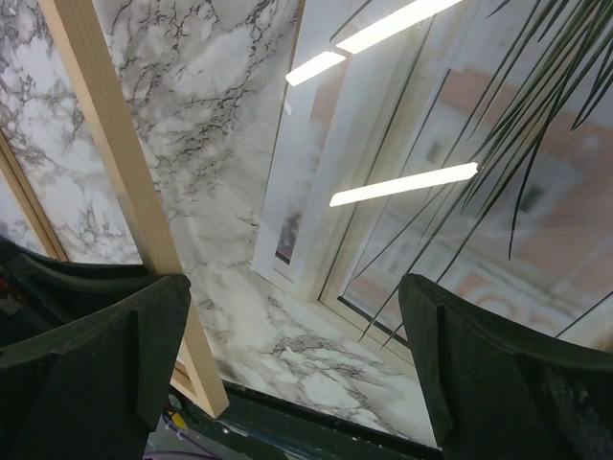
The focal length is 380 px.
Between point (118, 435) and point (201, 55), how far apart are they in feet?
0.644

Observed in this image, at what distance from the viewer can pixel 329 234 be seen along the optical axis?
22.0 cm

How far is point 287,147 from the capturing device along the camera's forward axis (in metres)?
0.208

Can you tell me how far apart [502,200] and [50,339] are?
0.530ft

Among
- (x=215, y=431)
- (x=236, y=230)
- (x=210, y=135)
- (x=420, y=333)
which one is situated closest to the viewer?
(x=420, y=333)

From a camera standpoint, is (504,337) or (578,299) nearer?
(504,337)

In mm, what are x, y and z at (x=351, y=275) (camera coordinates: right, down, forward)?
(26, 26, 225)

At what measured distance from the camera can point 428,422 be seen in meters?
0.261

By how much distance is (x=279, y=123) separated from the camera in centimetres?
20.4

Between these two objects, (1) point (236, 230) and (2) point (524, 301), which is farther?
(1) point (236, 230)

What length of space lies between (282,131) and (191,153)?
0.089m

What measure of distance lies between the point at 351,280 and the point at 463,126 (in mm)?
110

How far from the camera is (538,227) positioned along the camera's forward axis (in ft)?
0.504

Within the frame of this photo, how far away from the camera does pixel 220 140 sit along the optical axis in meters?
0.240

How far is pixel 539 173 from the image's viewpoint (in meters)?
0.144

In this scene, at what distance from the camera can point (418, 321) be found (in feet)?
0.420

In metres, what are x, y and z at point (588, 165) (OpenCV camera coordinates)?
(0.101, -0.024, 0.134)
